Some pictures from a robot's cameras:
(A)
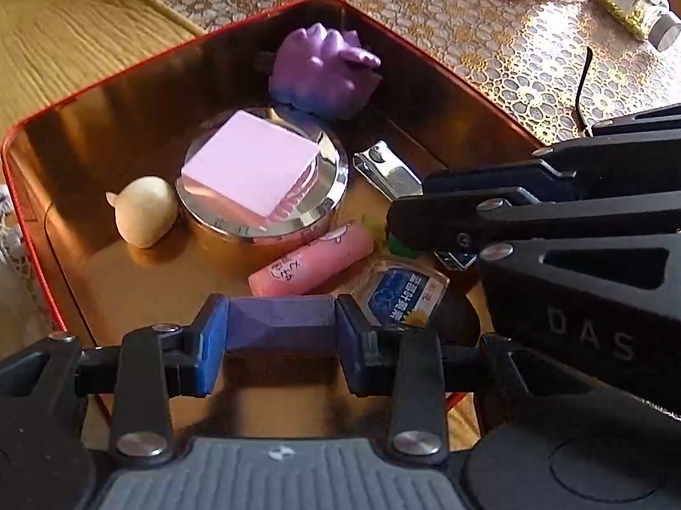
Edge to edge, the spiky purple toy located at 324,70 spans 2.0 in.
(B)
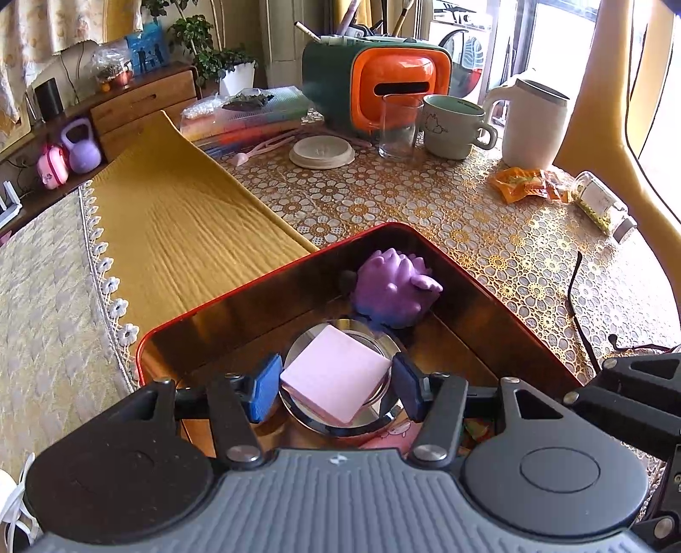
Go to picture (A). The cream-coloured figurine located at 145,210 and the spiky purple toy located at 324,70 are 3.9 in apart.
